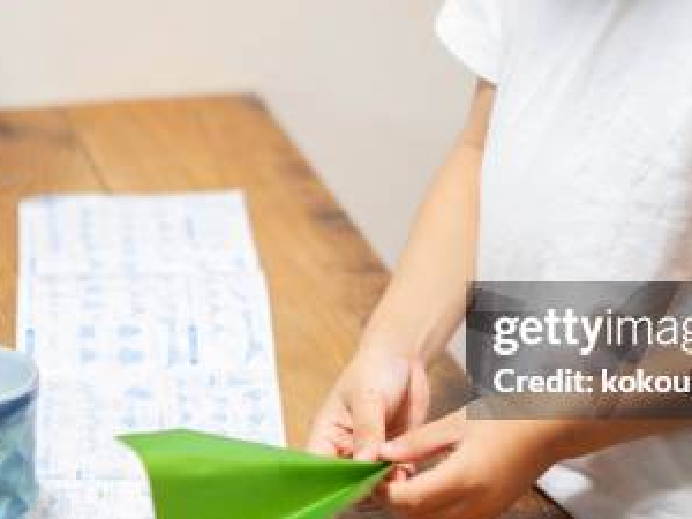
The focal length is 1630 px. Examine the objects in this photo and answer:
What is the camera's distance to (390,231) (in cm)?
173

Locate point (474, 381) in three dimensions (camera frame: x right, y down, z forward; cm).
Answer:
(9, 8, 109)

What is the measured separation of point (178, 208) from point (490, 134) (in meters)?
0.35

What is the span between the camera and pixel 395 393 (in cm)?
97

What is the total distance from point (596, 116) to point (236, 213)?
43 centimetres

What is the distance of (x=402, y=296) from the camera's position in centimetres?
108

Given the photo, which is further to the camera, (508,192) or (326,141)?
(326,141)

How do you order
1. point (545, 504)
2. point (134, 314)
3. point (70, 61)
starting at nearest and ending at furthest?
point (545, 504)
point (134, 314)
point (70, 61)

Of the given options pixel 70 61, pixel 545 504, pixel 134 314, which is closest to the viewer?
pixel 545 504

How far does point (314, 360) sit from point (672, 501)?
10.1 inches

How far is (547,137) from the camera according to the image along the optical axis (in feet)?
3.30

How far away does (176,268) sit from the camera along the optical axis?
1.23 metres

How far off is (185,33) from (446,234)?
551mm

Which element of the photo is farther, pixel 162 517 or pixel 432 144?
pixel 432 144

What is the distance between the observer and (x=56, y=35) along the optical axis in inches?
60.5

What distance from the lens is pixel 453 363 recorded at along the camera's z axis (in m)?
1.11

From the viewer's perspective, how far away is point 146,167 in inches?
56.3

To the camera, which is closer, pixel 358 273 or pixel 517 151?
pixel 517 151

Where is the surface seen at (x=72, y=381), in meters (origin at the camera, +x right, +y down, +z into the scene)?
(-0.18, 0.08, 1.06)

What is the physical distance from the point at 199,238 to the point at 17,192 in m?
0.19

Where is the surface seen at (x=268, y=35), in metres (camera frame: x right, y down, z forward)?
(-0.08, -0.22, 1.60)

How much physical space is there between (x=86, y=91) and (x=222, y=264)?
1.32ft

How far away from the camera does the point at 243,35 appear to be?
1595 mm
